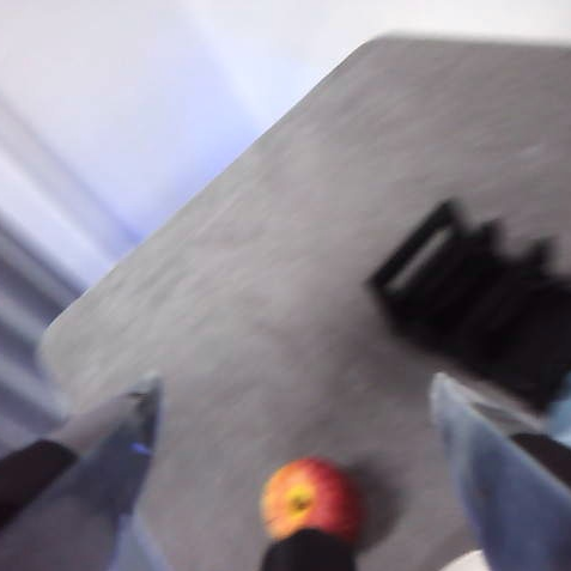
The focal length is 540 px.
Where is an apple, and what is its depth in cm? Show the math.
Position in the image: (308, 493)
Edges: (262, 496), (359, 501)
Size in the image = sqrt((359 - 262)^2 + (501 - 496)^2) = 97 px
Actual size: about 7.3 cm
Depth = focal length * actual size / size in the image = 540 * 7.3 / 97 = 40.6 cm
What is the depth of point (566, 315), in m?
0.458
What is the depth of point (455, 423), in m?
0.118
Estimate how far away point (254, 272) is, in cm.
67.5
